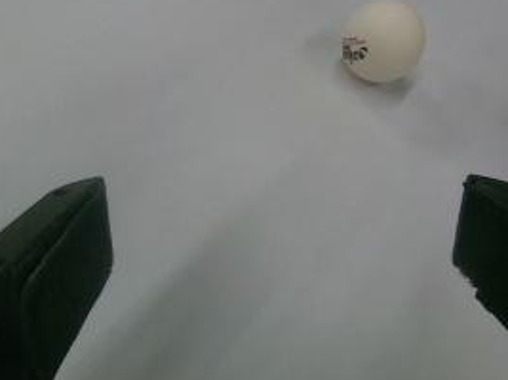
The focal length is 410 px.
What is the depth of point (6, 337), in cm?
6.0
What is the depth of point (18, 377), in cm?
6.3
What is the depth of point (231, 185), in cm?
16.7
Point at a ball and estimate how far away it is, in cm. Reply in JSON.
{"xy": [383, 38], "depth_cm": 19.0}
